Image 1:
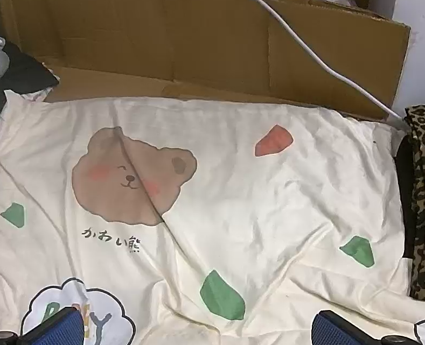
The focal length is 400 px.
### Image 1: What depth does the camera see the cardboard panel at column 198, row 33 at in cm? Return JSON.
{"result_cm": 72.5}

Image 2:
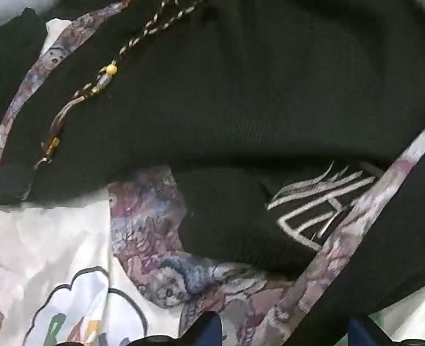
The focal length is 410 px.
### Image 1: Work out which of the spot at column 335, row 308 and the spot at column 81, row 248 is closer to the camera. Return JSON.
{"result": "spot at column 335, row 308"}

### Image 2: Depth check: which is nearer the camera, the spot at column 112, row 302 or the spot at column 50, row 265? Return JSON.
{"result": "spot at column 112, row 302"}

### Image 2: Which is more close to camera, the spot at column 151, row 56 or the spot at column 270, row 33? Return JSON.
{"result": "spot at column 270, row 33"}

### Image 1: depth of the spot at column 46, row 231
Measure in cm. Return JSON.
{"result_cm": 57.4}

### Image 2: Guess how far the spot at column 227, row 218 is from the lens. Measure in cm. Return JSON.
{"result_cm": 23.8}

